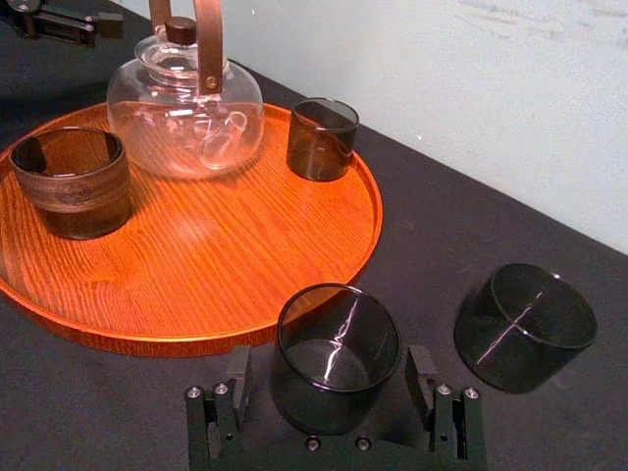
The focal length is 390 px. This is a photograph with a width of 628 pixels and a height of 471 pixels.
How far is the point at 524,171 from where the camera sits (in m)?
0.415

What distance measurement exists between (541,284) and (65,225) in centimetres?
33.7

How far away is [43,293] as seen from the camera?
0.251 m

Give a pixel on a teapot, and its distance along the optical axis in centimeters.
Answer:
(182, 112), 31.5 centimeters

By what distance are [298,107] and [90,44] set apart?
7.18 inches

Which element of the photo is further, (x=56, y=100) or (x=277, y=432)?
(x=56, y=100)

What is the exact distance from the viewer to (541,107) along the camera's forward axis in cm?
37.7

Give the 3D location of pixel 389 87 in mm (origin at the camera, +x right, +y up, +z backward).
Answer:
(88, 187, -469)

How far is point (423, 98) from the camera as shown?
449 millimetres

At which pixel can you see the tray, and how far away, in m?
(227, 259), 0.297 m

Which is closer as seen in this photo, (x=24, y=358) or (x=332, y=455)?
(x=332, y=455)

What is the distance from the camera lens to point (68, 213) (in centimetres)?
26.6

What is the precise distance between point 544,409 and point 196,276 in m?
0.251

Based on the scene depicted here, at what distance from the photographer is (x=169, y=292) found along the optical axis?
0.267 m

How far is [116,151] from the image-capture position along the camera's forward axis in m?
0.292

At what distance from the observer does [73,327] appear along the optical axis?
22.2 cm

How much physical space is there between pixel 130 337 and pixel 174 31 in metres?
0.244

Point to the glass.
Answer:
[339,339]

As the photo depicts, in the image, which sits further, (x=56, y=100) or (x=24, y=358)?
(x=56, y=100)

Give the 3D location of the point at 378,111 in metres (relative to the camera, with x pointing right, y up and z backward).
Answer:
(0.079, 0.167, -0.493)
